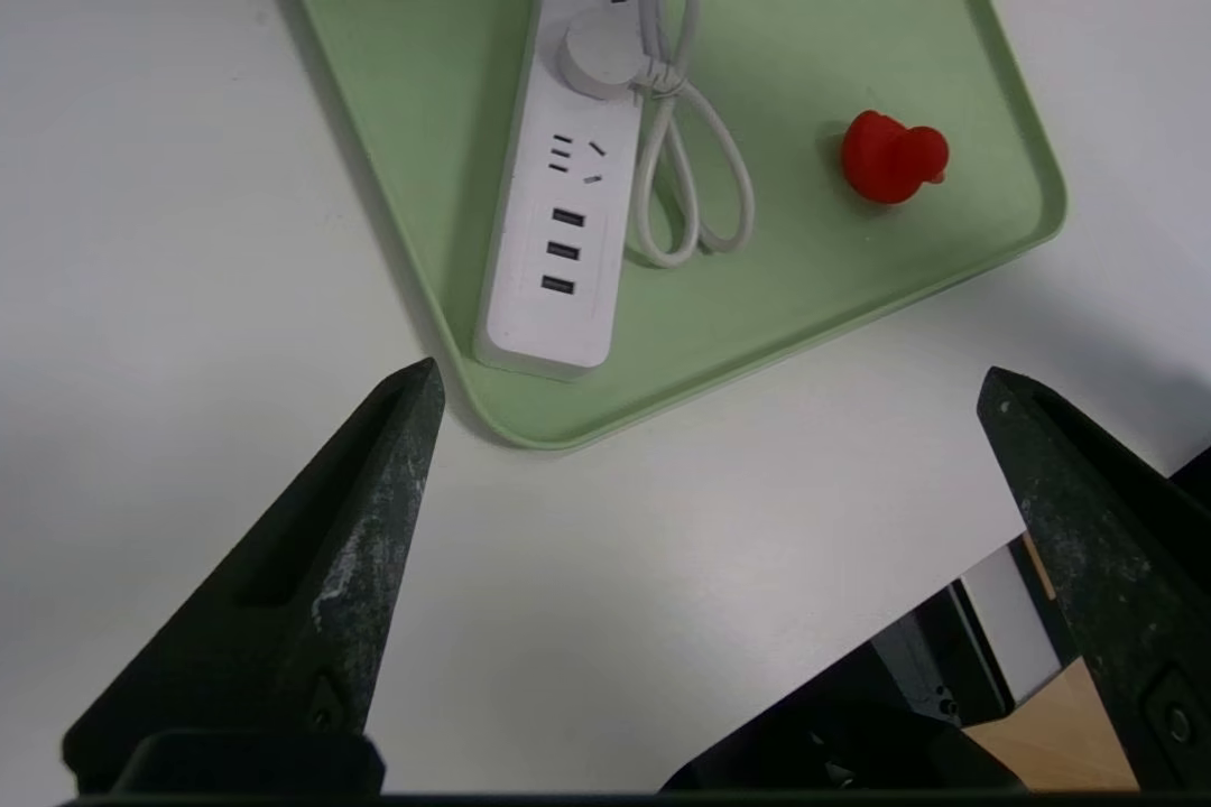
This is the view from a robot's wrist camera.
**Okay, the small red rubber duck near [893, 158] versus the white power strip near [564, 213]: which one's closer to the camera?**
The white power strip.

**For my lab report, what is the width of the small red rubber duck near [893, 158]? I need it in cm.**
5.3 centimeters

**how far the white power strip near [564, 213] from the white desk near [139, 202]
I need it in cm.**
My estimate is 15.0 centimeters.

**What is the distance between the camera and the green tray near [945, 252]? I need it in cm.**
Roughly 39.7 centimeters from the viewpoint.

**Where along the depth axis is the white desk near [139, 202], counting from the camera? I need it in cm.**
Roughly 25.4 centimeters from the viewpoint.

